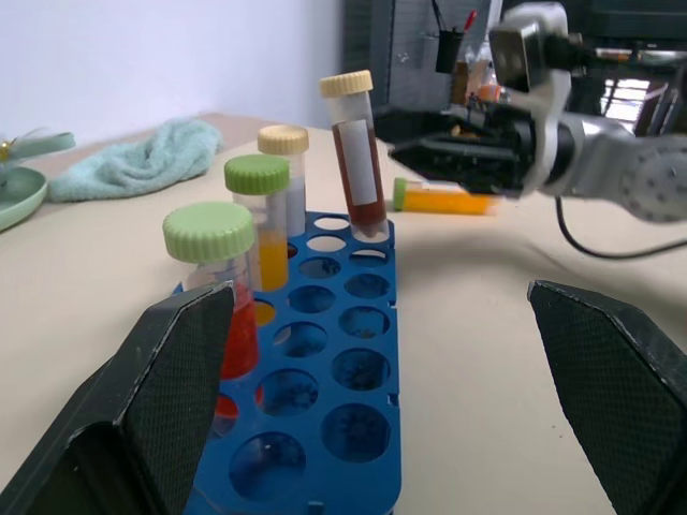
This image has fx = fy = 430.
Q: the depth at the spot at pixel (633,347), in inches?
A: Approximately 2.6 in
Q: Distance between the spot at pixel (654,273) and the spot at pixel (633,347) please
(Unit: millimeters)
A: Approximately 368 mm
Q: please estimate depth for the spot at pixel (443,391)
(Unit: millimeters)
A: Approximately 242 mm
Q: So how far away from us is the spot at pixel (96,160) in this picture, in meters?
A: Approximately 0.506 m
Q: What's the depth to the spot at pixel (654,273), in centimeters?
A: Approximately 36.0 cm
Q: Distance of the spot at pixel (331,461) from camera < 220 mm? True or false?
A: True
